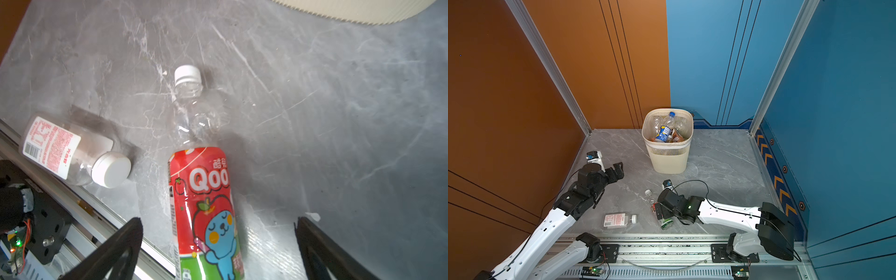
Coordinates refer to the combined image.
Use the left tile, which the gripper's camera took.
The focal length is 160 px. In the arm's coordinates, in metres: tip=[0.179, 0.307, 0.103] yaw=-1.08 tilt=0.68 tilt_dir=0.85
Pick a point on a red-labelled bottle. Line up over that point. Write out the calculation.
Red-labelled bottle: pixel (203, 193)
Spot straight below the gripper: (231, 205)
Gap right in the picture ≈ -0.020 m
Gap up in the picture ≈ 0.011 m
Picture right, in the arm's axes = (cos(yaw), sin(yaw)) = (cos(-1.08), sin(-1.08)) = (0.471, -0.882)
Picture up, in the arm's axes = (-sin(yaw), cos(yaw)) = (0.882, 0.471)
Move = gap right · picture right + gap up · picture up = -0.020 · (0.471, -0.882) + 0.011 · (0.882, 0.471) = (0.000, 0.023) m
New position = tip + move = (0.179, 0.307) + (0.000, 0.023) = (0.179, 0.330) m
Distance to move = √(0.000² + 0.023²) = 0.023 m
Lined up before moving (within 0.02 m)? 0.023 ≥ 0.02, so no
